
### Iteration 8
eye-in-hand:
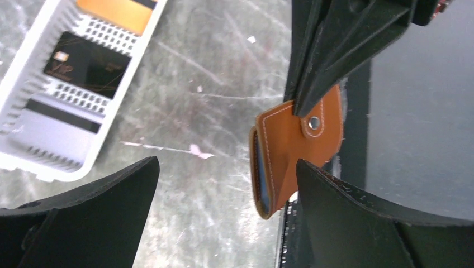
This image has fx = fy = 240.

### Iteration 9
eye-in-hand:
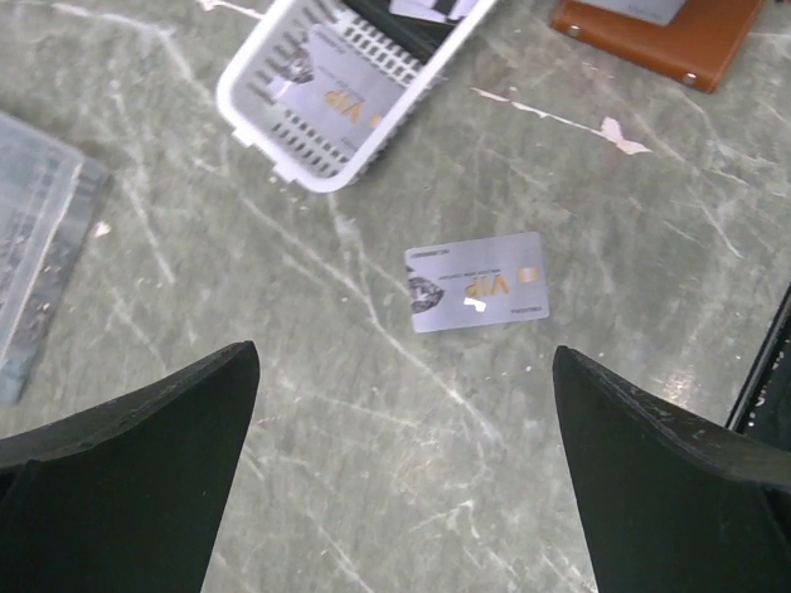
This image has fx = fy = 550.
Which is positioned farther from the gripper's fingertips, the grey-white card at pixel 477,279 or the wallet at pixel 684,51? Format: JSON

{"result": "wallet"}

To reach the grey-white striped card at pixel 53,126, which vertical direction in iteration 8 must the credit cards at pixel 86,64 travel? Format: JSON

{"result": "down"}

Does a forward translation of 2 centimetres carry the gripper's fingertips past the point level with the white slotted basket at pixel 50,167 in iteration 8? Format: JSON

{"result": false}

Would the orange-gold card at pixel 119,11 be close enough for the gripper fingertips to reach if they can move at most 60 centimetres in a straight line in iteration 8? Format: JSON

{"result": true}

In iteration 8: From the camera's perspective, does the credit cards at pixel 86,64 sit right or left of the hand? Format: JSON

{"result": "left"}

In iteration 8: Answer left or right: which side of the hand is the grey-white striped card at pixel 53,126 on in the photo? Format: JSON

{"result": "left"}

